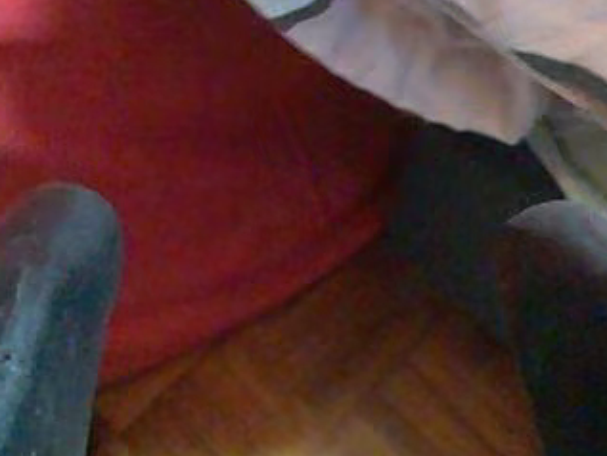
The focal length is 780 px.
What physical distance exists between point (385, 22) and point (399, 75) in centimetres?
3.5

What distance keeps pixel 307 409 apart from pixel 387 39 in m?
0.357

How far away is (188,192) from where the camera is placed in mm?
486

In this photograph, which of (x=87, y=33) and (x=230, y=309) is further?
(x=230, y=309)

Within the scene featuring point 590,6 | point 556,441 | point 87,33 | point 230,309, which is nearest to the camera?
point 556,441

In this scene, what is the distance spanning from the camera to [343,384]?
63.4 centimetres

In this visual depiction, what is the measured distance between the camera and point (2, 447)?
5.9cm

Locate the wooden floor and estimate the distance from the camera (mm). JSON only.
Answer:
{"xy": [311, 422], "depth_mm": 621}

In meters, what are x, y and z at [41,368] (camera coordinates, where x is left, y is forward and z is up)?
(0.023, 0.066, -0.012)

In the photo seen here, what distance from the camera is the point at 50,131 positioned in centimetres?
37.7

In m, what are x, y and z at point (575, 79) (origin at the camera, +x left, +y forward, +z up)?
(-0.110, 0.319, 0.061)

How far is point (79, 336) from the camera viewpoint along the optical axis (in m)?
0.076

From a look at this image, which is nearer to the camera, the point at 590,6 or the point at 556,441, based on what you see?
the point at 556,441

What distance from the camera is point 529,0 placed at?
307 millimetres

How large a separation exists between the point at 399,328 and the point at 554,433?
56.8 cm

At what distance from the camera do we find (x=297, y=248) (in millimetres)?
608

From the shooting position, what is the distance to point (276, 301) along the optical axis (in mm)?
640

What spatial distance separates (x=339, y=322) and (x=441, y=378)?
9.3 cm
